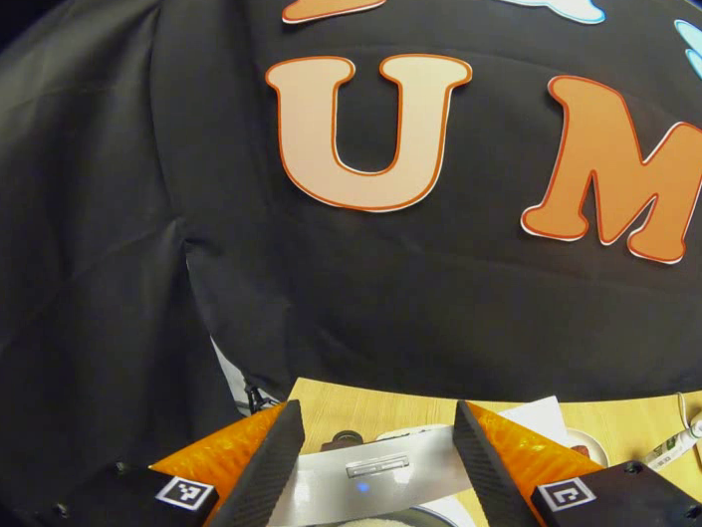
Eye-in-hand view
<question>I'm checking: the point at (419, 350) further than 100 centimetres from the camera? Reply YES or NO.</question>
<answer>NO.</answer>
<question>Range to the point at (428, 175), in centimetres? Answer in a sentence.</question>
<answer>The estimated depth of the point at (428, 175) from the camera is 48.1 centimetres.</answer>
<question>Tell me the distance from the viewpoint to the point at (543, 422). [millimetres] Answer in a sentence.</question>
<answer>The point at (543, 422) sits 134 millimetres from the camera.</answer>
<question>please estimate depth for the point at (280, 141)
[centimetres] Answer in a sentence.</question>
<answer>The point at (280, 141) lies at roughly 53.8 centimetres from the camera.</answer>
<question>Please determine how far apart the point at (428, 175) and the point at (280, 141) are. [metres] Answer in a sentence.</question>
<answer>As the crow flies, the point at (428, 175) to the point at (280, 141) is 0.277 metres.</answer>
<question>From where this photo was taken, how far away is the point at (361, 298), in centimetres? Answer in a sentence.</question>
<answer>From the viewpoint of this photo, the point at (361, 298) is 65.8 centimetres away.</answer>
